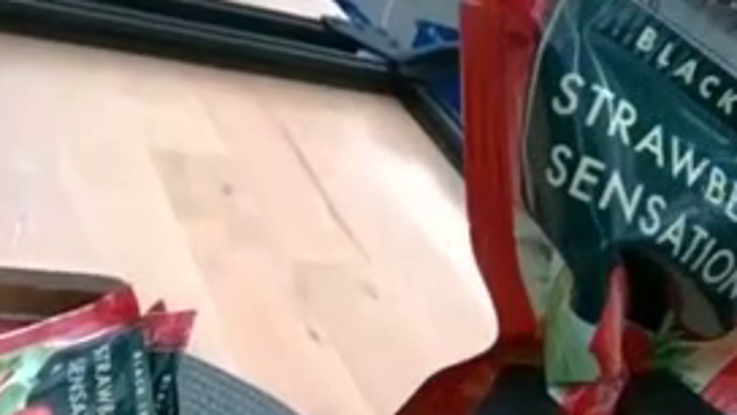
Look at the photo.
[request] For this image, is the camera closer to the surface at (508, 269) or not, when compared with the surface at (315, 261)? Write 1 for yes and 0 for no.
[reply] 1
[request] Is it the case that the surface at (153, 234) is closer to the camera than the surface at (556, 240)? Write 1 for yes and 0 for no.
[reply] 0
[request] What's the range from the camera to the surface at (659, 215) (centimetres)?
[reply] I'd estimate 9.8 centimetres.
[request] Between the surface at (508, 269) and the surface at (169, 334), what's the distance (centimetres)?
[reply] I get 16.9 centimetres.
[request] Find the distance between the surface at (296, 9) and the camera. Measure in centimetres.
[reply] Depth: 70.2 centimetres.
[request] What's the depth to the surface at (169, 334) (centimetres)?
[reply] Its depth is about 25.4 centimetres.
